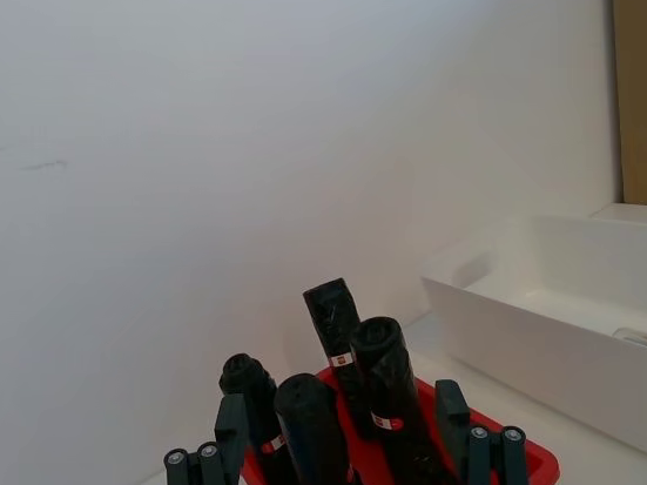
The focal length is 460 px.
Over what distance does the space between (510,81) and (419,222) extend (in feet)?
0.826

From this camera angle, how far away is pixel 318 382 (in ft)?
1.003

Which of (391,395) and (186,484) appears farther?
(391,395)

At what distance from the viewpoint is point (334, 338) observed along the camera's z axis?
44.2cm

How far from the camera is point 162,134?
461 millimetres

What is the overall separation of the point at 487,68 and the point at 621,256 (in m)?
0.309

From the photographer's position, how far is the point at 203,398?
20.41 inches

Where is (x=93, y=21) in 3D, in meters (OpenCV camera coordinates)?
(-0.210, -0.201, 0.420)

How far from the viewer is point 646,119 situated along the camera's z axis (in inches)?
28.91

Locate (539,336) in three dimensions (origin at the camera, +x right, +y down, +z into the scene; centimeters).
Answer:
(18.8, 8.2, 40.1)

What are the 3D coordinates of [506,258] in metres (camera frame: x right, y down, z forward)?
(0.240, 0.022, 0.607)

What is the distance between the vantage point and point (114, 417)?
0.473 metres

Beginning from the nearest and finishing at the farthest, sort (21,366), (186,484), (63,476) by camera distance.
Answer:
(186,484), (21,366), (63,476)

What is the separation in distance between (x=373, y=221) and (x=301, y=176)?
0.386 feet

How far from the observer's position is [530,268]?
0.614 m

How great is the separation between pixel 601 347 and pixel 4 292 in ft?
1.651

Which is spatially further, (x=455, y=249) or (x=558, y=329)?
(x=455, y=249)

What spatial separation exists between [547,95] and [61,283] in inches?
27.76

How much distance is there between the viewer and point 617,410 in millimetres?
364

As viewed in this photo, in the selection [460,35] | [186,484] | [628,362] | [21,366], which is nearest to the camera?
[186,484]

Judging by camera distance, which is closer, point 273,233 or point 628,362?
point 628,362

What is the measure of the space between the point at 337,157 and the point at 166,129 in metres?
0.199

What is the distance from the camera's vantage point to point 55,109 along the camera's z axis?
1.359 feet
